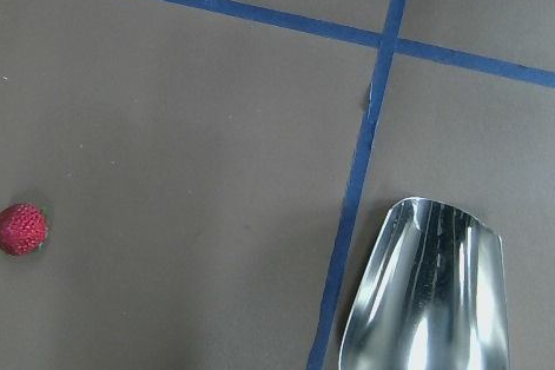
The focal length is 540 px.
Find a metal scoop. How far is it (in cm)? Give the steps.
Pixel: (424, 356)
Edge pixels: (351, 311), (506, 311)
Size in the image = 506 - 351 = 155 px
Real size ≈ 9.3 cm
Depth = focal length × real size / size in the image = 540 × 9.3 / 155 = 32.4 cm
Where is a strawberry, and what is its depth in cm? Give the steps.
Pixel: (20, 229)
Edge pixels: (15, 204), (26, 252)
Size in the image = √((26 - 15)² + (252 - 204)²) = 49 px
Real size ≈ 3.1 cm
Depth = focal length × real size / size in the image = 540 × 3.1 / 49 = 34.2 cm
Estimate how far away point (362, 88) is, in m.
0.356
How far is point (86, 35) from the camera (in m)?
0.362
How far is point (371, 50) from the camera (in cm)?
35.7
